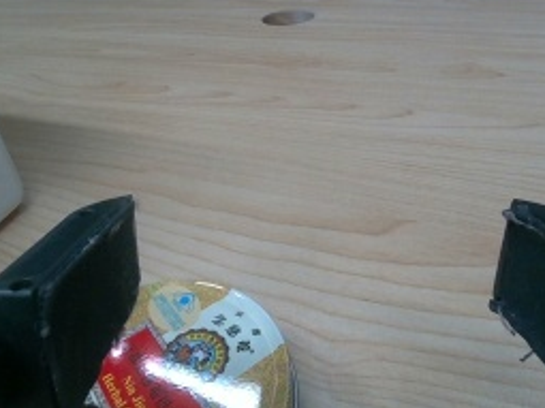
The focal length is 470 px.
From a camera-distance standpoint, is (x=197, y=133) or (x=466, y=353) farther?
(x=197, y=133)

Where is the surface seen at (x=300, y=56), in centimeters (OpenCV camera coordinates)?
(2.1, -11.2, 35.2)

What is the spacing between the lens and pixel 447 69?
1.014 ft

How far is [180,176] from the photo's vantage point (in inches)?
9.34

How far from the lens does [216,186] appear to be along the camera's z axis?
0.746 feet

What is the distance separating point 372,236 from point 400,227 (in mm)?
13

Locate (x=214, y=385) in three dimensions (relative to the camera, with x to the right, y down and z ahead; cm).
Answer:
(-1.5, 4.6, 11.7)

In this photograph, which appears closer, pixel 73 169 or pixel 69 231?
pixel 69 231

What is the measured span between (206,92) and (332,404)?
0.769 ft

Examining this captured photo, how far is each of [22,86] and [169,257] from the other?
0.252 meters

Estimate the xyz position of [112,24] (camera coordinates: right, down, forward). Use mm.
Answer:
(-163, -182, 468)

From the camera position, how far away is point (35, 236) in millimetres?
210

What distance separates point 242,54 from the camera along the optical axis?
366 mm

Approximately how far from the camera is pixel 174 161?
0.822 feet

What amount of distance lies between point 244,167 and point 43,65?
25.6 centimetres

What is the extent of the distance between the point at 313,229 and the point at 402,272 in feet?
0.137

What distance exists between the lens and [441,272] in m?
0.171

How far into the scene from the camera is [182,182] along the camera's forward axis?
0.233 meters

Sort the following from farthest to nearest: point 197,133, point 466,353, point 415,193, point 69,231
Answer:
point 197,133, point 415,193, point 466,353, point 69,231

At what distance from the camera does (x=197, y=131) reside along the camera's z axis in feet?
0.899

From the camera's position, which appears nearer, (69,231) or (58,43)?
(69,231)

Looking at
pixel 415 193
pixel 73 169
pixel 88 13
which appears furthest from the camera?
pixel 88 13

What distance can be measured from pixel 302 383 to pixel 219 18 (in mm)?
394
